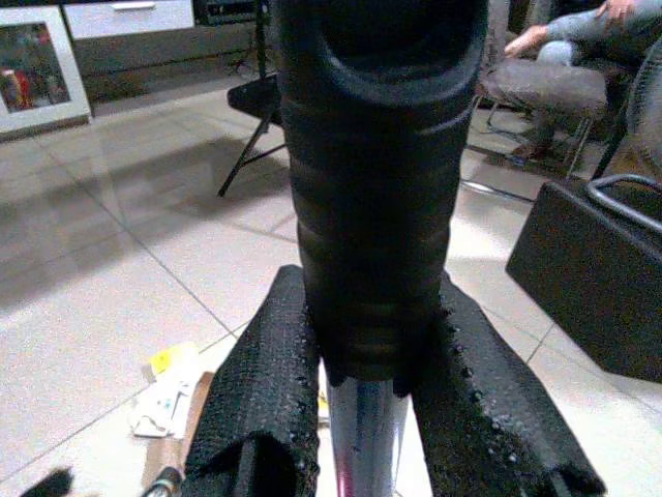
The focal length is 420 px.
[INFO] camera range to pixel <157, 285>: 108.6 cm.
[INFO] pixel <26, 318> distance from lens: 98.4 cm.
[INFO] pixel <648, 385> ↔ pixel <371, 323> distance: 116.2 cm.
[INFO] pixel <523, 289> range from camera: 115.2 cm.
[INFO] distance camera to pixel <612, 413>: 88.0 cm.
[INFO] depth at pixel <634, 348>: 90.4 cm.
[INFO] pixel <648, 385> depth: 93.9 cm.
